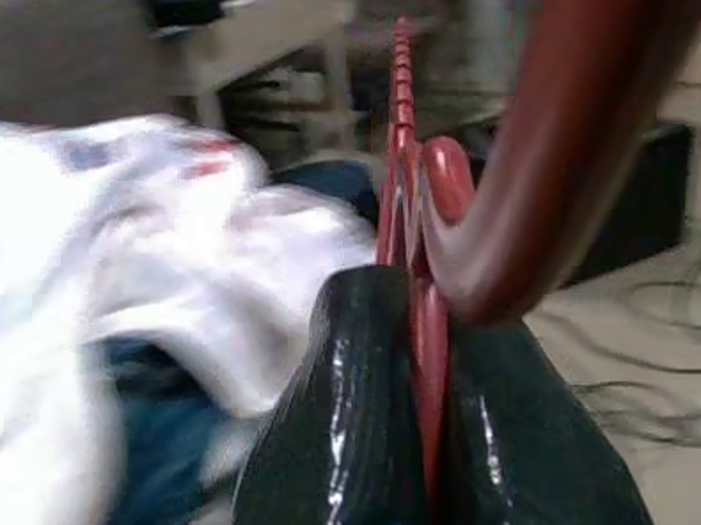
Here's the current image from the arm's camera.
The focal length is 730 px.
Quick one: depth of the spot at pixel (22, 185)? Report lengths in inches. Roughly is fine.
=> 15 inches.
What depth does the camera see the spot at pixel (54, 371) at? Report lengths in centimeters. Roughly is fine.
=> 28 centimeters.
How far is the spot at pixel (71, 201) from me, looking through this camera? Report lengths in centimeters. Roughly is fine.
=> 37 centimeters.
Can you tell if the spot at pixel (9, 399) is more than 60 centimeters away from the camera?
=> Nope.
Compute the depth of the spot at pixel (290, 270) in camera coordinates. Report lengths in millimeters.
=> 345 millimeters.
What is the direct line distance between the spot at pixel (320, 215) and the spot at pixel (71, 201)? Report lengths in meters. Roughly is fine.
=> 0.13 meters.
